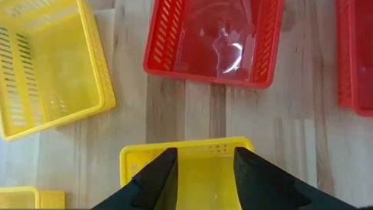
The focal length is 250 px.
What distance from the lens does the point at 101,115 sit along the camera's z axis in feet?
0.940

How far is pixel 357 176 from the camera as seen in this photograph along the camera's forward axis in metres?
0.231

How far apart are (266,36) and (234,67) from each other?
0.046 m

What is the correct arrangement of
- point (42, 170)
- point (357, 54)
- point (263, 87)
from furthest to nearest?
1. point (42, 170)
2. point (357, 54)
3. point (263, 87)

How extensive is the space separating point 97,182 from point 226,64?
7.65 inches

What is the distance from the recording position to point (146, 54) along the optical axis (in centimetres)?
22.4

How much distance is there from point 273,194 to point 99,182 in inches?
9.71

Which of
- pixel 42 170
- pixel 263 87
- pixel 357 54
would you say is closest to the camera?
pixel 263 87

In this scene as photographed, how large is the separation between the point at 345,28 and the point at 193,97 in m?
0.155

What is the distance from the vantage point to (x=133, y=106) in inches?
11.07

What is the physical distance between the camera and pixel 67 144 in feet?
0.943

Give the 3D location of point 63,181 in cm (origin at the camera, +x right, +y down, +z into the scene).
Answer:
(-14.3, 8.9, 28.0)

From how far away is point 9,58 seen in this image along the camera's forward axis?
0.900ft

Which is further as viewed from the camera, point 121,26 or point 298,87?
point 121,26

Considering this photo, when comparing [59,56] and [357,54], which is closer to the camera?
[357,54]

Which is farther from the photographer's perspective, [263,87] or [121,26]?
[121,26]

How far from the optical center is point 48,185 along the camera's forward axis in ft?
0.927

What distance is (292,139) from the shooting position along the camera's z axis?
0.247 meters

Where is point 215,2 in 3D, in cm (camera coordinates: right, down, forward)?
(3.3, -11.5, 28.4)

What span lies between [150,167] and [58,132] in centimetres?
25.3

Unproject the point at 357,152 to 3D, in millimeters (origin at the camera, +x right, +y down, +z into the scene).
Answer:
(166, 46, 235)

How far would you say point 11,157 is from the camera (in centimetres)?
29.6

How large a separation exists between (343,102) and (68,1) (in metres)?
0.311
